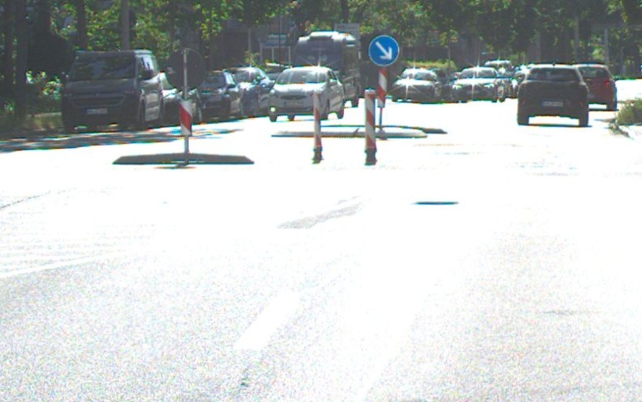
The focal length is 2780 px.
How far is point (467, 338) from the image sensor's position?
15.2 metres

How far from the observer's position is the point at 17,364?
13.8 meters

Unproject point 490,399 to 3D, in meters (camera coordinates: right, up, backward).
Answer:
(0.76, -0.88, -12.50)

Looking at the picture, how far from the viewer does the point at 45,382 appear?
13026mm

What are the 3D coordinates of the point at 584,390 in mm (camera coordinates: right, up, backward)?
(1213, -866, -12829)

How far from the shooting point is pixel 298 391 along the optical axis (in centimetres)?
1282

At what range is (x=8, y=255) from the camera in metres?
21.1

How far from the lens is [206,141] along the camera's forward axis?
39400 millimetres

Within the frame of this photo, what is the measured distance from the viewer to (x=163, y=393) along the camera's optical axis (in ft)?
41.7

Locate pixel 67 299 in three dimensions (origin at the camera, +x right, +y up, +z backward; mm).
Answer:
(-1555, -598, -17322)

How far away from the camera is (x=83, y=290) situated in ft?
59.0

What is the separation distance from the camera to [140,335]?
49.9 ft
